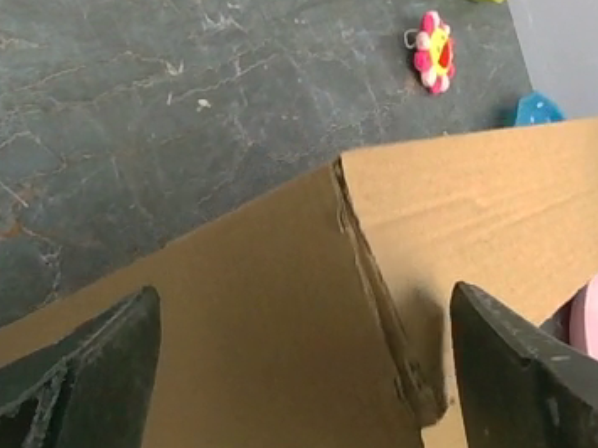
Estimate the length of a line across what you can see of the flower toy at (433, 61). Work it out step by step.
Physical span ≈ 6.7 cm
Opposite edges: (426, 13), (439, 93)
Span in the image = √((439 − 426)² + (93 − 13)²) = 81 px
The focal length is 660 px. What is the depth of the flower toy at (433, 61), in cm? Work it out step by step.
Depth = focal length × physical span ÷ span in the image = 660 × 6.7 ÷ 81 = 54.6 cm
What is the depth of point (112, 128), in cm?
31.8
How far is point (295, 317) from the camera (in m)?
0.149
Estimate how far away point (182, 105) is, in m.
0.355
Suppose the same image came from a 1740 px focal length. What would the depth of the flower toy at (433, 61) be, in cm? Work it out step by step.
Depth = focal length × physical span ÷ span in the image = 1740 × 6.7 ÷ 81 = 143.9 cm
